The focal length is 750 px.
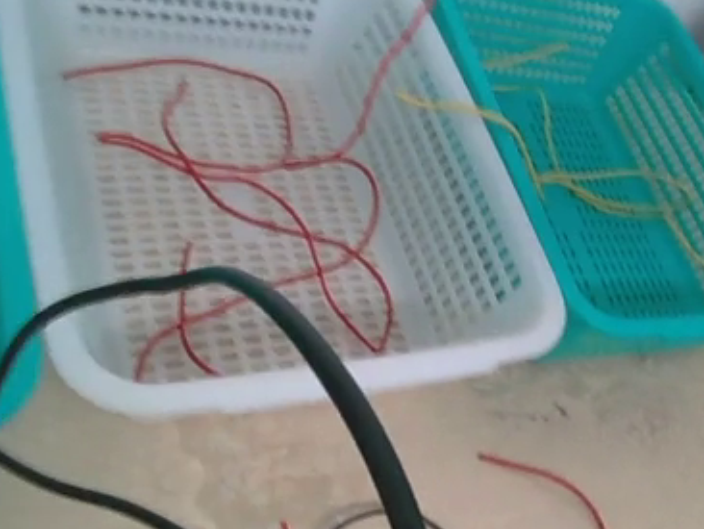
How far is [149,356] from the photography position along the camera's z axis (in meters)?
0.42

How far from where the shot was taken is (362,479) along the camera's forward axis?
16.89 inches

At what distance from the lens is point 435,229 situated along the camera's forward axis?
0.49 m

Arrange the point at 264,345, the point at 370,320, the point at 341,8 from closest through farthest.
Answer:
1. the point at 264,345
2. the point at 370,320
3. the point at 341,8

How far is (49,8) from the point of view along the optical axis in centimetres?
49.8

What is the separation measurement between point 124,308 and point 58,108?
5.53 inches

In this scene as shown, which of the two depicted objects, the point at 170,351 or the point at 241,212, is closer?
the point at 170,351

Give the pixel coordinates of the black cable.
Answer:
[322, 364]

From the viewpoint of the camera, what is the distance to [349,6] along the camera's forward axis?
57.3 centimetres

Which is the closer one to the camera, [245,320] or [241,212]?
[245,320]

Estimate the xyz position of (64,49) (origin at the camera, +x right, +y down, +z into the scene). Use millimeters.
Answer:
(-187, -140, 521)

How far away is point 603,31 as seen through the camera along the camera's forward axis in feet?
2.24

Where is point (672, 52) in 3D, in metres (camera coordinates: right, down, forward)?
(0.288, -0.190, 0.660)

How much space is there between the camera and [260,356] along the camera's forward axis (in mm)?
447

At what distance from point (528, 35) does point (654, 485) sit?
39.5cm

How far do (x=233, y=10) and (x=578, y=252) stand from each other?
31.9 cm

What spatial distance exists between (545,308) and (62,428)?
10.33 inches

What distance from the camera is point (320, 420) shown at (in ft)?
1.45
